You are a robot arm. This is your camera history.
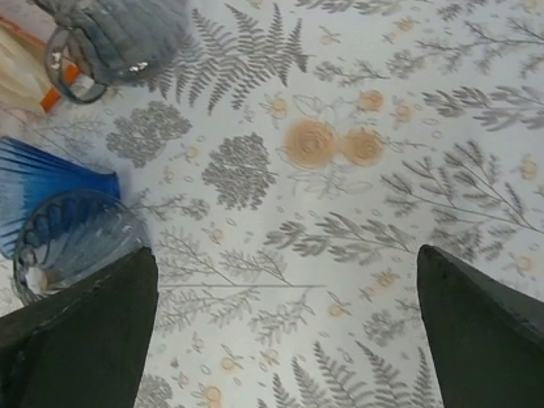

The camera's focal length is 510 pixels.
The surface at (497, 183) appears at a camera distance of 0.363 m.
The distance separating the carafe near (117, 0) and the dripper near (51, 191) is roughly 0.147 m.
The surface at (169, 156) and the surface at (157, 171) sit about 0.016 m from each other.
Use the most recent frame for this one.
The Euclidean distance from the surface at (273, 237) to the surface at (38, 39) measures 0.285 m.
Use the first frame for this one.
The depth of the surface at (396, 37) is 0.404 m.
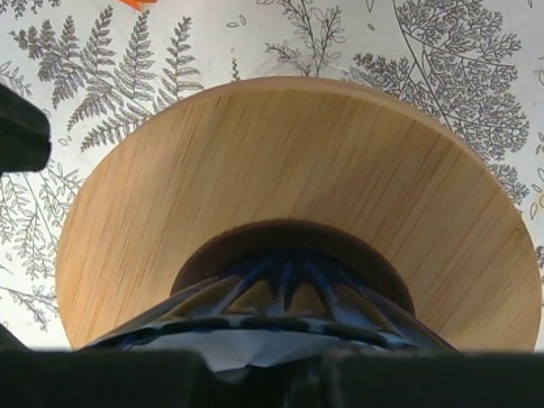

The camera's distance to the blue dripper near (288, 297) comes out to 0.102 m.
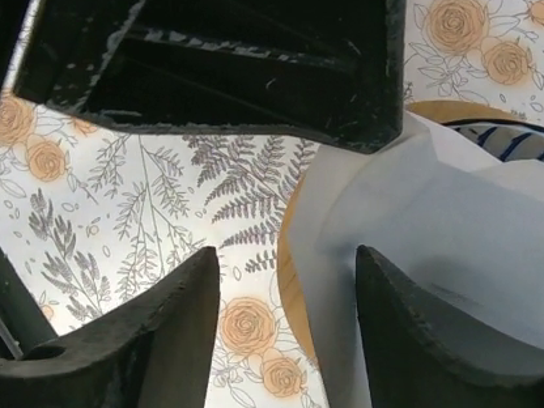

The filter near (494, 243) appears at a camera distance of 0.132 m.
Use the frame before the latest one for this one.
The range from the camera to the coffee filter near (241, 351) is 0.073 m.
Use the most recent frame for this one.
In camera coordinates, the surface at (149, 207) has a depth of 0.345 m.
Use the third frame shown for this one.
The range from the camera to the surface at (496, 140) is 0.133 m.
